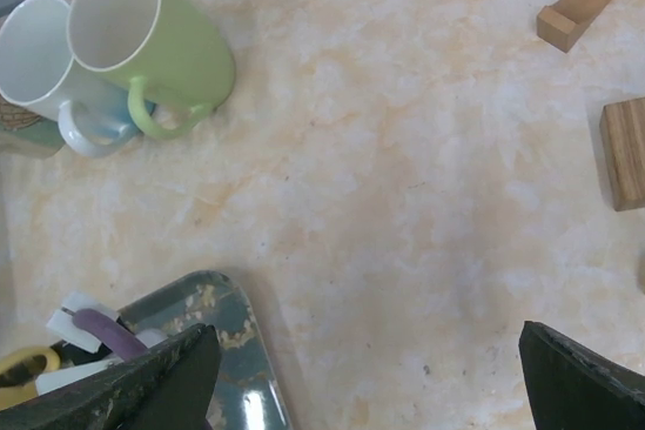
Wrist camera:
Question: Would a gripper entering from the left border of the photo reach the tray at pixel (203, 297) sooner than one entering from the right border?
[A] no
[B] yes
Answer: [B]

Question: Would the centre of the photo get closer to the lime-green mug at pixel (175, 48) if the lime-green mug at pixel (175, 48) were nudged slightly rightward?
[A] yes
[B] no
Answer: [A]

